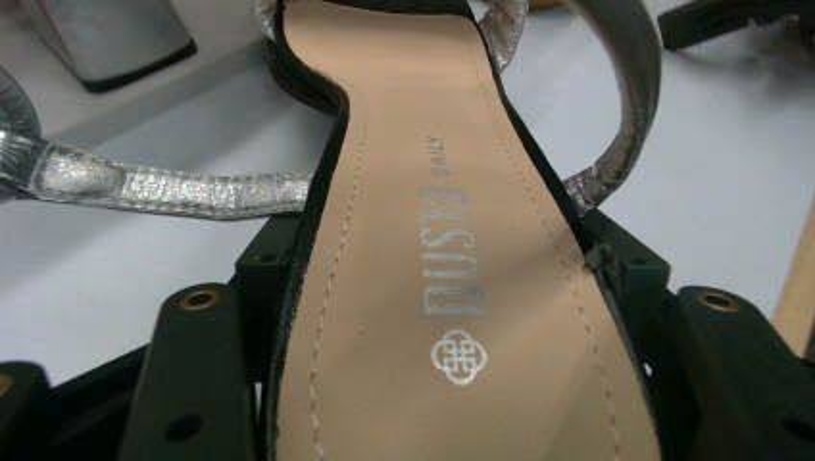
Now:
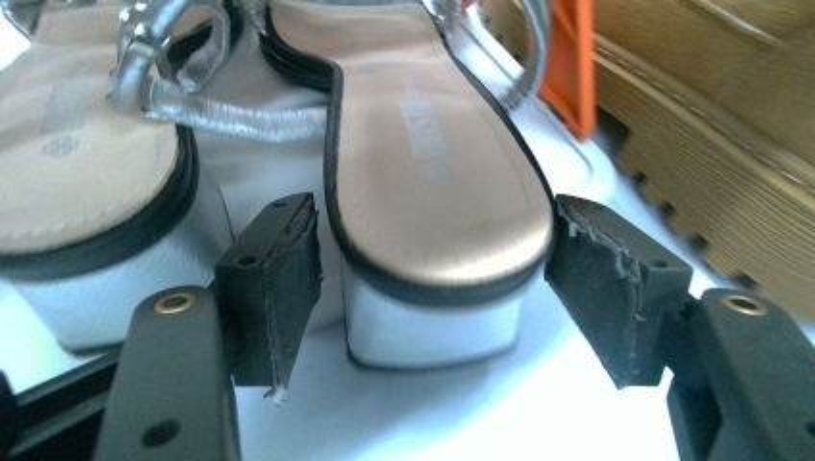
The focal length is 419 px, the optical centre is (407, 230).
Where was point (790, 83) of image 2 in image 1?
out of view
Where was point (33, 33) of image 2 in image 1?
out of view
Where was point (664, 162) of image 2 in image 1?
out of view
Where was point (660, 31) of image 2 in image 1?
out of view
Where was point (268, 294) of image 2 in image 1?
on the gripper
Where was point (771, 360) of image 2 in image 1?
on the gripper
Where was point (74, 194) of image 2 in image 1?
out of view
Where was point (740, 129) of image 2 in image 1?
out of view
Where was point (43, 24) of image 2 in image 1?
out of view
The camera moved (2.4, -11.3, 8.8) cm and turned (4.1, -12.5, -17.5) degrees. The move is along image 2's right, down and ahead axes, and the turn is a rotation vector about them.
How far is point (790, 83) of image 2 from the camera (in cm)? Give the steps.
Match in image 1: out of view, so can't triangulate
Estimated depth ≈ 12.3 cm
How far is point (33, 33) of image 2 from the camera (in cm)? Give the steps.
Match in image 1: out of view, so can't triangulate
Estimated depth ≈ 17.4 cm
